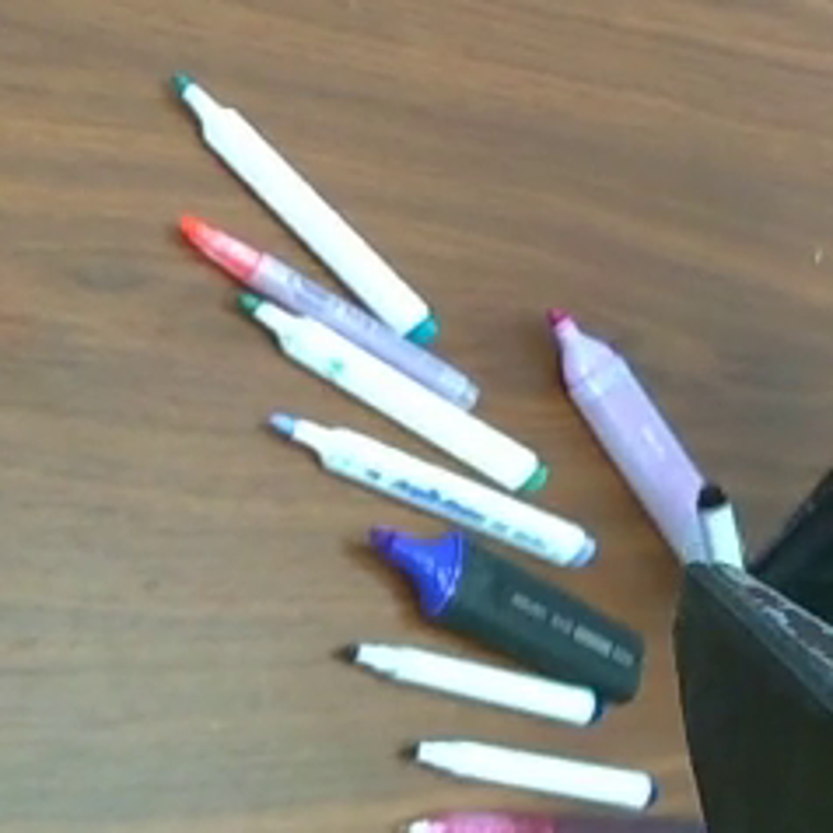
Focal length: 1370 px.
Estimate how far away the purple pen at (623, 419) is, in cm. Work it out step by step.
True span ≈ 8.8 cm
Edge pixels: (552, 312), (701, 536)
Apparent span = √((701 − 552)² + (536 − 312)²) = 269 px
Depth = focal length × true span / apparent span = 1370 × 8.8 / 269 = 44.8 cm
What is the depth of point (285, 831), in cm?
35.1
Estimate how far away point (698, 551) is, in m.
0.45
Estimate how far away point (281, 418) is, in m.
0.39
